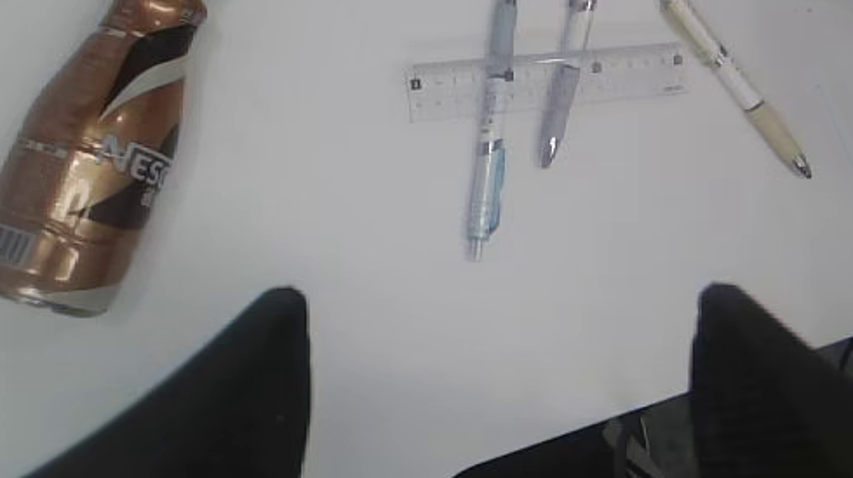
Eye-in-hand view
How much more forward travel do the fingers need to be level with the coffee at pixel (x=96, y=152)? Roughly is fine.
0.20 m.
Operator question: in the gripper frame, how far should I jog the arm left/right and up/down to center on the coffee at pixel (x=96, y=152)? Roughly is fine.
Left: 0.15 m / down: 0.06 m.
